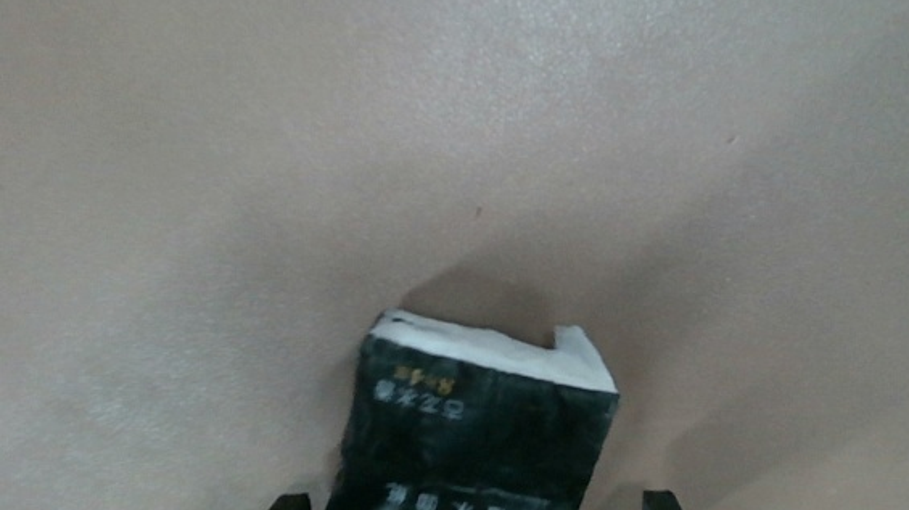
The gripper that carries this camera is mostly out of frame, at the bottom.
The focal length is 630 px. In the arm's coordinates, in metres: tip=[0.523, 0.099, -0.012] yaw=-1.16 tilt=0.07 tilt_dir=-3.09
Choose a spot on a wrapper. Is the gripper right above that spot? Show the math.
Wrapper: at (467, 496)
Spot straight below the gripper: (477, 509)
Error right in the image ≈ 0.001 m
Error up in the image ≈ 0.022 m
Image right, in the arm's axes = (cos(yaw), sin(yaw)) = (cos(-1.16), sin(-1.16)) = (0.399, -0.917)
Image up, in the arm's axes = (-sin(yaw), cos(yaw)) = (0.917, 0.399)
Move = error right × image right + error up × image up = 0.001 × (0.399, -0.917) + 0.022 × (0.917, 0.399) = (0.021, 0.008) m
New position = tip + move = (0.523, 0.099) + (0.021, 0.008) = (0.544, 0.107) m
Length of the move = √(0.021² + 0.008²) = 0.022 m
Lined up (within 0.02 m)? 0.022 ≥ 0.02, so no
